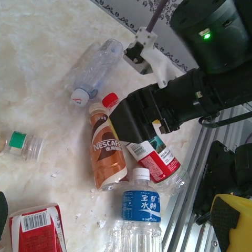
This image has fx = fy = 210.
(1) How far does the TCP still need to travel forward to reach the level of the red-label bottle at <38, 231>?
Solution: 10.4 cm
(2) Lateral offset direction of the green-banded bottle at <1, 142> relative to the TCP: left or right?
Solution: left
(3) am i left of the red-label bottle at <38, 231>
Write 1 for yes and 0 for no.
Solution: 0
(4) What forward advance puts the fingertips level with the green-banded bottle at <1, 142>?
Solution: 22.8 cm
